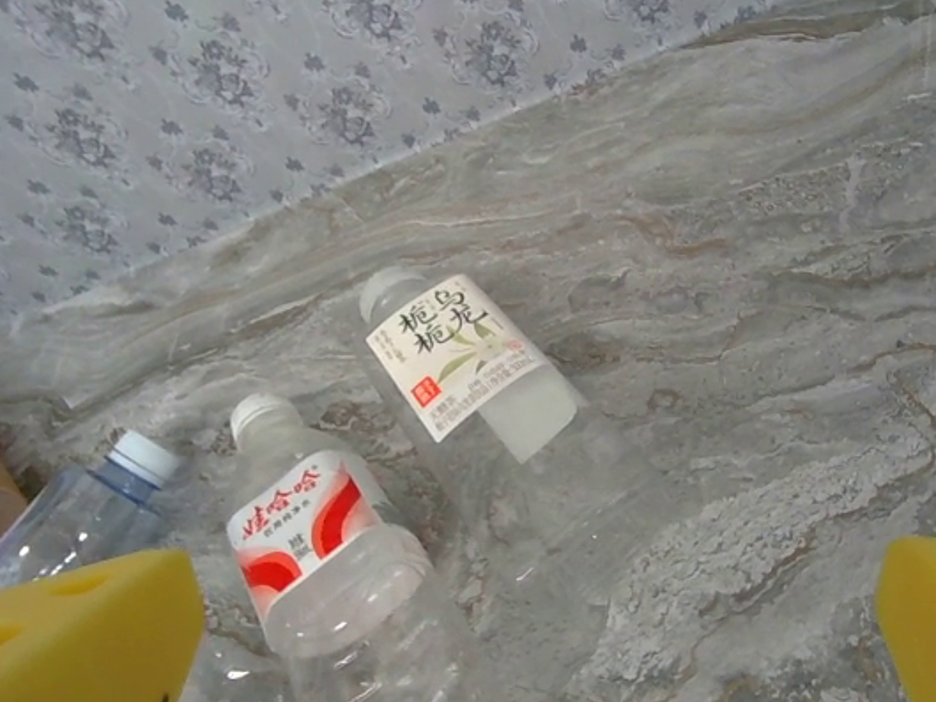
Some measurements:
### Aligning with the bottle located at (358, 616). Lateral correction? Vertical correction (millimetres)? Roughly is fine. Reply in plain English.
69 mm to the left and 150 mm down to line up with the bottle located at (358, 616).

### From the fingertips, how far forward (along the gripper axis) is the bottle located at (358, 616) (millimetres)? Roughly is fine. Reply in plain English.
Roughly 125 mm.

